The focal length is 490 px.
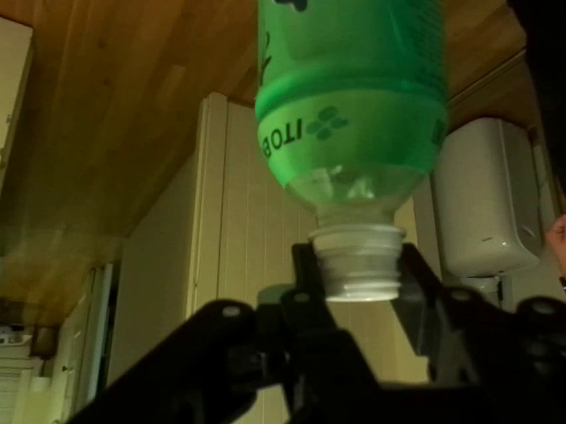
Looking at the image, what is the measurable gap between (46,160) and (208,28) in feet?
4.18

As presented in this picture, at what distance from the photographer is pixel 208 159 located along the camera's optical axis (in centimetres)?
171.8

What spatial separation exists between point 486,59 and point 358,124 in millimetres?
1957

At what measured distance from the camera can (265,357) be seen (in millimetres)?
119

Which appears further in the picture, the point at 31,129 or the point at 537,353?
the point at 31,129

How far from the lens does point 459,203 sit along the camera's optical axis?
6.955 ft

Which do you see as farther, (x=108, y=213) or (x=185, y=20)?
(x=108, y=213)

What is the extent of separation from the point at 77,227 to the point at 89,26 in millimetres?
1853

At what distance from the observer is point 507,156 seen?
203.9cm

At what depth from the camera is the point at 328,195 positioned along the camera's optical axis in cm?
15.0

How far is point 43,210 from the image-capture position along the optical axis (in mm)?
2883

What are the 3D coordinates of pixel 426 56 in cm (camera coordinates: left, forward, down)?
(-4.4, 15.0, -4.8)

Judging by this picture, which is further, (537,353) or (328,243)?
(328,243)

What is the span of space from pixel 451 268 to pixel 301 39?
7.015 feet

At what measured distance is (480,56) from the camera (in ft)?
6.08

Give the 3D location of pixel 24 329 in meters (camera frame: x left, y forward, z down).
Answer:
(2.898, 5.344, 1.313)

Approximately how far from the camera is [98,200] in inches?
109.14
